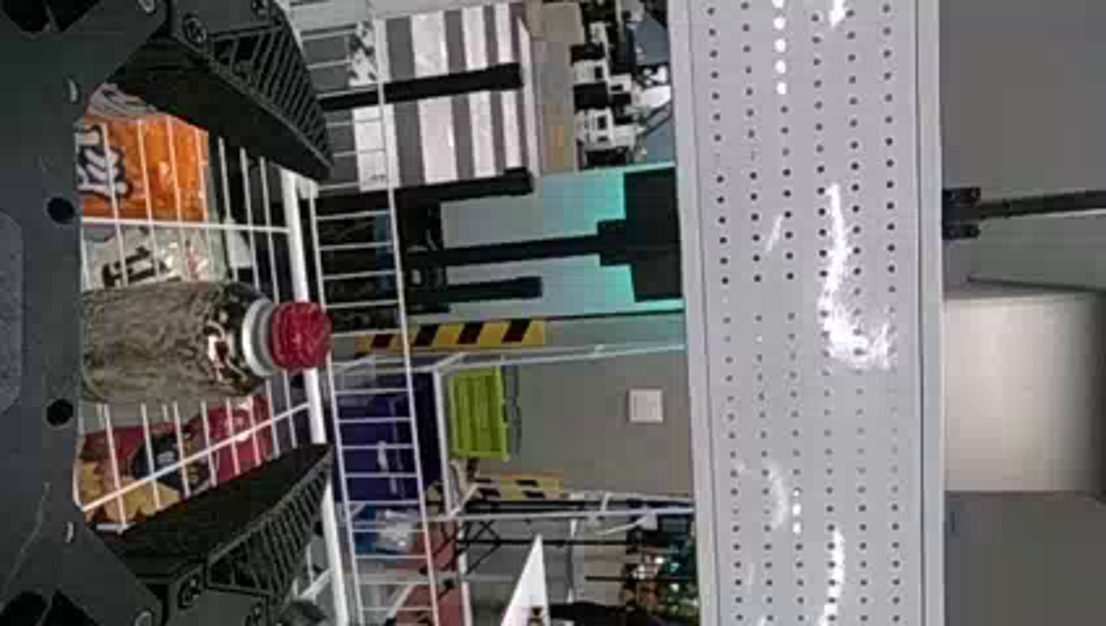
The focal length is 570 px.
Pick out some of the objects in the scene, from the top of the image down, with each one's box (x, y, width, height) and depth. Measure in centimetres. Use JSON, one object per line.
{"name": "orange snack bag", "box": [76, 115, 133, 107], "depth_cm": 48.4}
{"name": "bottle with red cap", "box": [83, 282, 248, 120], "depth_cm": 27.9}
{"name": "green plastic bin", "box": [449, 368, 62, 94], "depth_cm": 194.7}
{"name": "red snack bag", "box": [81, 423, 128, 67], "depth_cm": 48.5}

